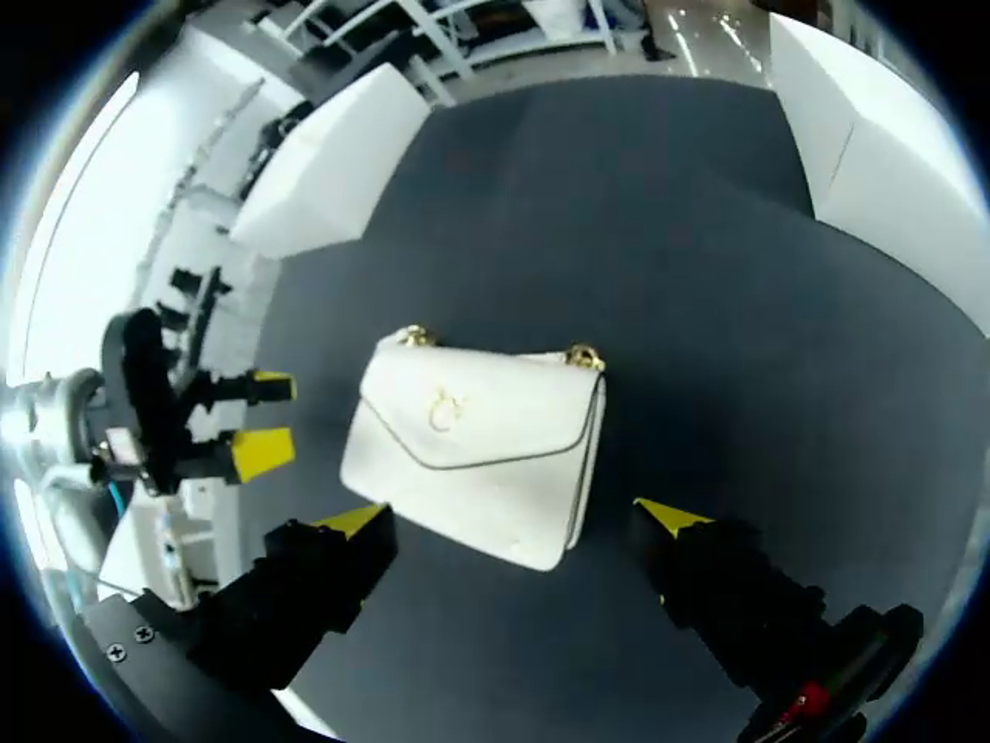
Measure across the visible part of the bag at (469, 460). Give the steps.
Actual size: about 13.4 cm
Endpoints: (451, 539), (495, 353)
Size in pixels = sqrt((495 - 451)^2 + (539 - 353)^2) = 191 px
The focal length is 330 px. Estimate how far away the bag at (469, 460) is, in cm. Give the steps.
Distance = focal length * actual size / size in pixels = 330 * 13.4 / 191 = 23.2 cm
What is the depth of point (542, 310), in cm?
27.8
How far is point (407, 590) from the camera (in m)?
0.283
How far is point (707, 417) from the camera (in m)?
0.208
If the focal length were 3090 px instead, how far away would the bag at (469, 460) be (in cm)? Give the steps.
Distance = focal length * actual size / size in pixels = 3090 * 13.4 / 191 = 216.8 cm
